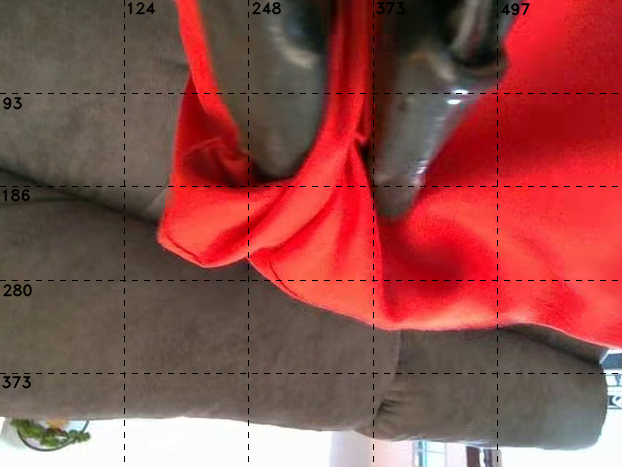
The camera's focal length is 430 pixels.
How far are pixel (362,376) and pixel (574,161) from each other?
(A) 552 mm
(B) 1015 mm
(A)

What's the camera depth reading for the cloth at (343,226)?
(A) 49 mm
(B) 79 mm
(B)

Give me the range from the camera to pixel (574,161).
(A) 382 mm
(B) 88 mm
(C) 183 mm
(B)

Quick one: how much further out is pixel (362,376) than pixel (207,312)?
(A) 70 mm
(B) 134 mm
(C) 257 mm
(B)

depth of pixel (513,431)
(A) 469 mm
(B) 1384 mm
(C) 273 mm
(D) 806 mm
(D)

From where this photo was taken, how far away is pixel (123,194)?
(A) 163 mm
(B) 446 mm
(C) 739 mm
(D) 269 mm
(B)

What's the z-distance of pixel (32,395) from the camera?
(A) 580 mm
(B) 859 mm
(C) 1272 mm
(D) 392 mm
(D)

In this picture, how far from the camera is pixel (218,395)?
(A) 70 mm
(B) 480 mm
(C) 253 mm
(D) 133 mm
(B)

